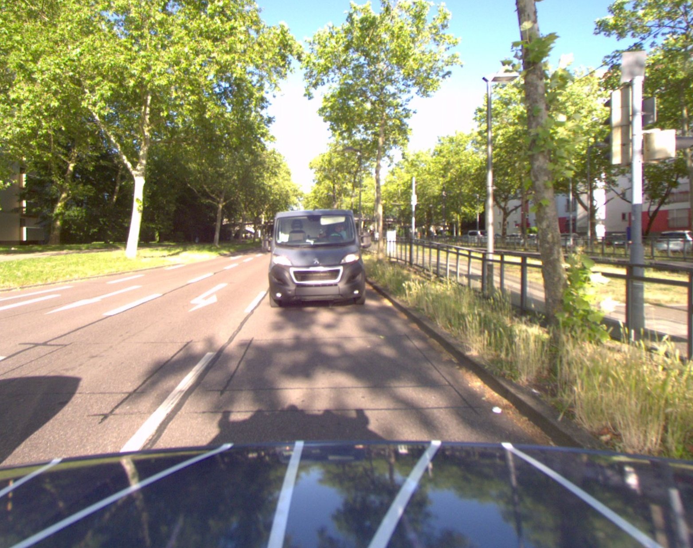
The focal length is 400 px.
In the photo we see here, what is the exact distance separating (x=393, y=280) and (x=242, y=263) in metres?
14.3

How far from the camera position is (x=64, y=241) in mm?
32304

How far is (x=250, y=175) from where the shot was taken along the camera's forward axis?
39664 mm

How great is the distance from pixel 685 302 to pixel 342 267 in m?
5.49

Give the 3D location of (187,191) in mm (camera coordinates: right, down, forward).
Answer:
(-22027, -11151, 51670)

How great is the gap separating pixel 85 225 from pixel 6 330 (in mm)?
30788

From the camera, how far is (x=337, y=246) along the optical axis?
8808 mm

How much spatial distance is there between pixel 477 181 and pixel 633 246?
4008 cm

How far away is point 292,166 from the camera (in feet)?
209

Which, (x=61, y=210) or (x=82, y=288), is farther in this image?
(x=61, y=210)

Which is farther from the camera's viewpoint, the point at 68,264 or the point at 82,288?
the point at 68,264

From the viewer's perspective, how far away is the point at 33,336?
22.5 ft

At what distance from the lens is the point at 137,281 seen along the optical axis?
14865 millimetres

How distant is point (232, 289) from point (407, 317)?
23.0 feet

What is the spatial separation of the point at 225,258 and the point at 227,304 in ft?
68.7

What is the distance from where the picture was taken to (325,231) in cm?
1026

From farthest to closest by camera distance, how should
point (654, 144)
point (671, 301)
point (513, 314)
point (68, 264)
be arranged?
point (68, 264), point (513, 314), point (654, 144), point (671, 301)

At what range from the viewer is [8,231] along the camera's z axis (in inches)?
1405

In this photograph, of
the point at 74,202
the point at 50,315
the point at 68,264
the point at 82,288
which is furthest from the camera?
the point at 74,202

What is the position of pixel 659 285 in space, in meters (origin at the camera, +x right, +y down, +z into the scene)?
(2.90, 0.09, 4.25)

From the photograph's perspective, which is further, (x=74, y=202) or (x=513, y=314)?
(x=74, y=202)

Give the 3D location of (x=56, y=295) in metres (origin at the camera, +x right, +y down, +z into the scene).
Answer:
(-9.08, 0.67, 11.57)

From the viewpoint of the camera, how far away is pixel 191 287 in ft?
43.5
